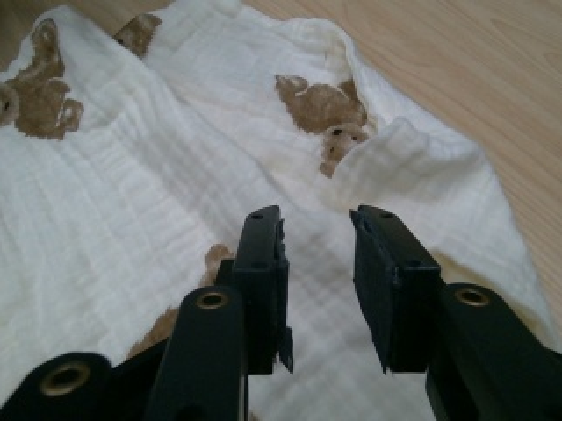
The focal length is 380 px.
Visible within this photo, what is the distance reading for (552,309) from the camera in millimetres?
147

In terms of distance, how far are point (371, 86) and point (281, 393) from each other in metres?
0.16

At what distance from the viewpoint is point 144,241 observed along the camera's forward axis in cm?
17.1

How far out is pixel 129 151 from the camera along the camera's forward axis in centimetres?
19.8

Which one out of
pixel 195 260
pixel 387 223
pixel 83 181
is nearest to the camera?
pixel 387 223

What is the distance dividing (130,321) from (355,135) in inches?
5.27

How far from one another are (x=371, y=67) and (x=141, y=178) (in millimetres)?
141

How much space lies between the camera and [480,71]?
8.39 inches

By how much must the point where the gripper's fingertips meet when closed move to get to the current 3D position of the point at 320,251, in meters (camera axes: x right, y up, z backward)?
(0.007, -0.011, -0.051)

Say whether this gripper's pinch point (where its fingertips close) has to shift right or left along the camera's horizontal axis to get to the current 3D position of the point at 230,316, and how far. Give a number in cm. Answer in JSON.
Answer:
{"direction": "left", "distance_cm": 1.9}

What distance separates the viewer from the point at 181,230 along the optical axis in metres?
0.17

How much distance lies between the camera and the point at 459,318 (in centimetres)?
6.3

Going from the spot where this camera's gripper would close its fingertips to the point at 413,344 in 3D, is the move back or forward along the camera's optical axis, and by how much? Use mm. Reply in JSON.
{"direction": "back", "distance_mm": 38}

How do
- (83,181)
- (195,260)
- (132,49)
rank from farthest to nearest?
(132,49) → (83,181) → (195,260)

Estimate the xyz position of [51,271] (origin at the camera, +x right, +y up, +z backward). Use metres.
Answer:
(-0.100, -0.026, -0.167)

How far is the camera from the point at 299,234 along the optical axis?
0.545 feet

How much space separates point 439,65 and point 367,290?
178mm

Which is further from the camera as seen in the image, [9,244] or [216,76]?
[216,76]

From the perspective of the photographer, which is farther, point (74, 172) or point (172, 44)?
point (172, 44)

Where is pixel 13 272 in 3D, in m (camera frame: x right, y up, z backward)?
(-0.117, -0.027, -0.168)

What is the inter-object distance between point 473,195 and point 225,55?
161 mm

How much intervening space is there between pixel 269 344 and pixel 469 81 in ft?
0.65

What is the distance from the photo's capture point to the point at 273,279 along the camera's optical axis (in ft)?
0.25

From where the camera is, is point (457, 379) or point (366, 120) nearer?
point (457, 379)

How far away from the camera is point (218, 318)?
65 millimetres

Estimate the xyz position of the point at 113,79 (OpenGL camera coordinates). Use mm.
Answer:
(-98, 76, -223)

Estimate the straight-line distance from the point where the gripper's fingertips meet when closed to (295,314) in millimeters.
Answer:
53
